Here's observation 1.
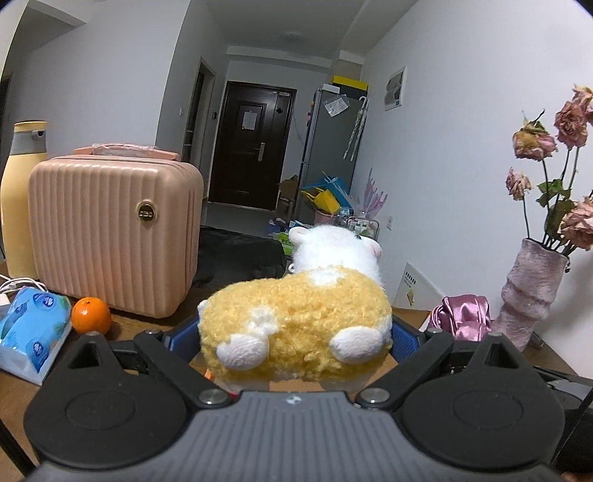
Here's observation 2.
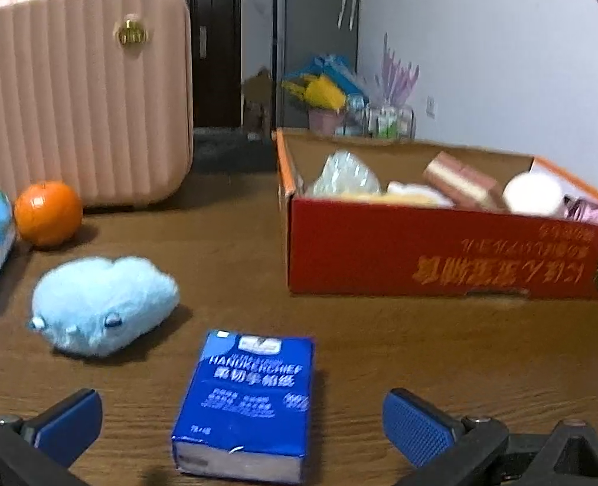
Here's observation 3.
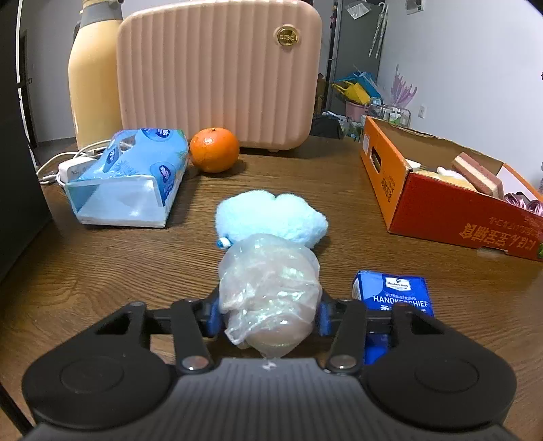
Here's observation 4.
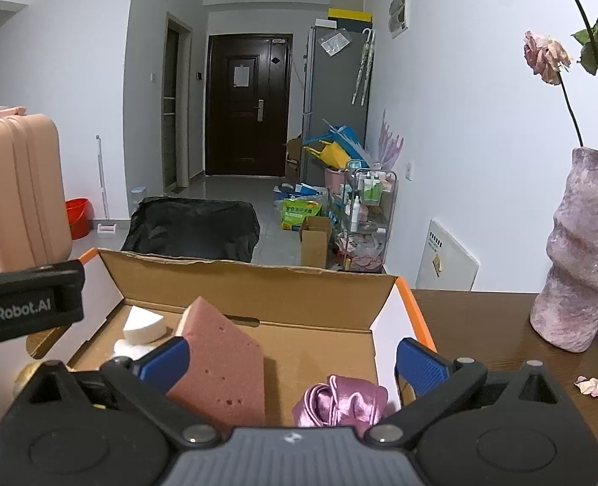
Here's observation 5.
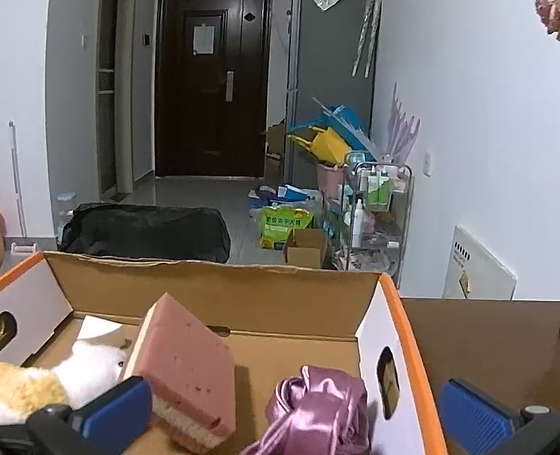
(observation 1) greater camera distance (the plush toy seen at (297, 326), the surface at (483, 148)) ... the surface at (483, 148)
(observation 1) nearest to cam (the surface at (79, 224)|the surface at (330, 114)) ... the surface at (79, 224)
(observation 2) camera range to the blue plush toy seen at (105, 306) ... 0.7 feet
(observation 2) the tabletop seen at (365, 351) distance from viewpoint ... 0.8 feet
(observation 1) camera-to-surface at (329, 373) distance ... 0.4 feet
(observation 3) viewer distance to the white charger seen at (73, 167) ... 0.8 feet
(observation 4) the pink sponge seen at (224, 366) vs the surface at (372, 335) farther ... the surface at (372, 335)
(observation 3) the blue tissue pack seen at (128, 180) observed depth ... 0.6 feet
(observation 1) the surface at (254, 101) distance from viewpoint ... 13.5 feet
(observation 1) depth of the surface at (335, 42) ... 9.6 feet
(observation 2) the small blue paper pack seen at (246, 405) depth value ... 0.6 feet
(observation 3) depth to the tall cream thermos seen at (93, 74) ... 0.9 feet
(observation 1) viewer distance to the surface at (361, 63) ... 9.6 feet
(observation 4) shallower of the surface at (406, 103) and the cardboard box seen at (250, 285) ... the cardboard box seen at (250, 285)
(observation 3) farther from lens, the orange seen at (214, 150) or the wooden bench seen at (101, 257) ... the orange
